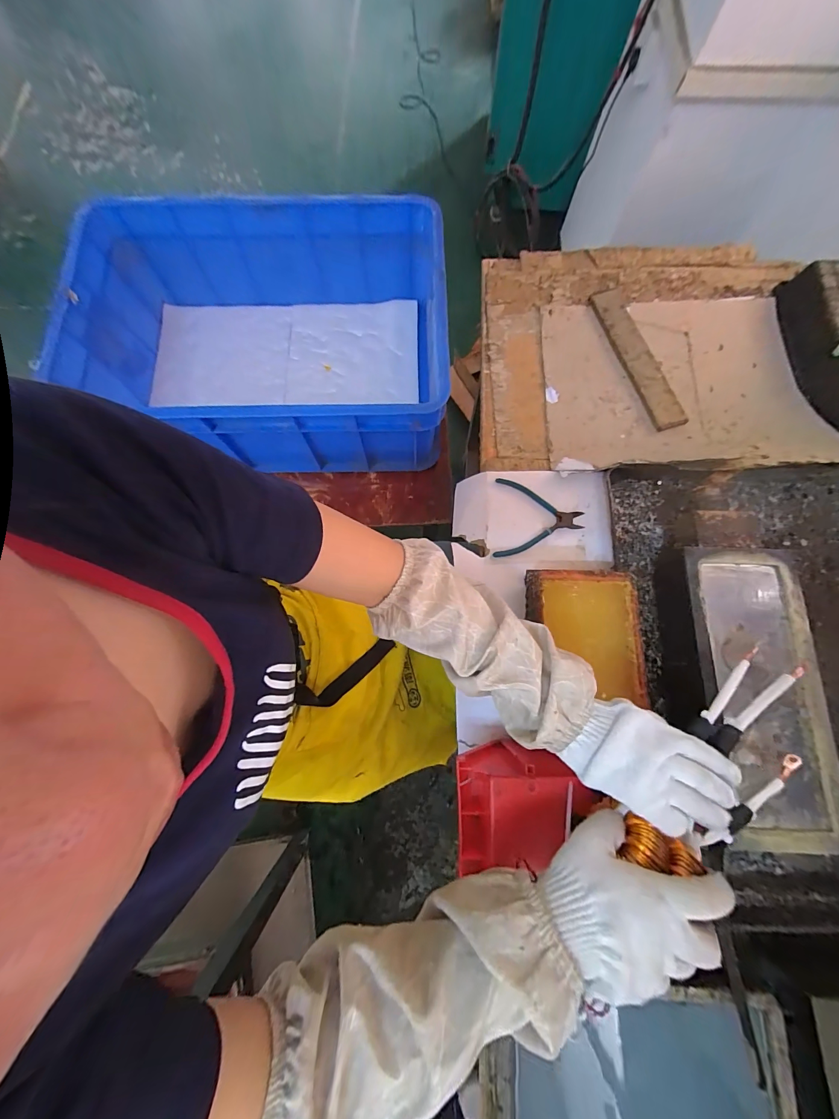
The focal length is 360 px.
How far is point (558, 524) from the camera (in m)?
0.56
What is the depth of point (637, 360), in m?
0.65
